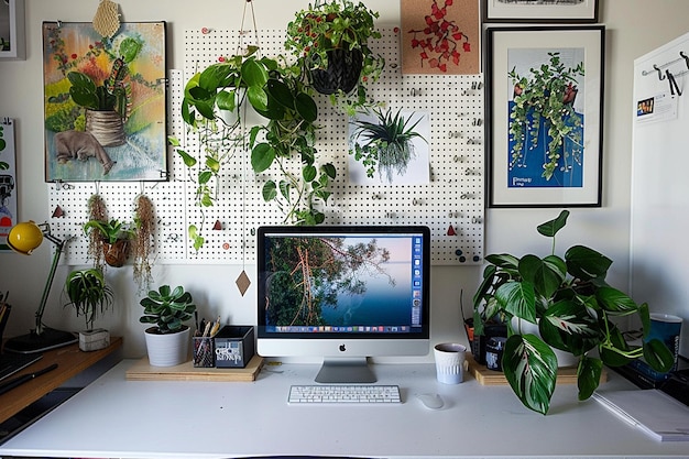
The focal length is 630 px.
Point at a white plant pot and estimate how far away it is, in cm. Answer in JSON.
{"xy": [558, 353], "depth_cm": 183.8}
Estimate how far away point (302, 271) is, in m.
1.859
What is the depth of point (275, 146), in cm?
194.5
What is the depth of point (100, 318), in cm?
207.3
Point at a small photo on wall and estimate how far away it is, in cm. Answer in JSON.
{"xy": [105, 102], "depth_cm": 201.1}
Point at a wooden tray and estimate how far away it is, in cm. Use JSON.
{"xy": [194, 372], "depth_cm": 187.2}
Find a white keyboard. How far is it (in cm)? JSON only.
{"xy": [345, 393], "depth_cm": 174.5}
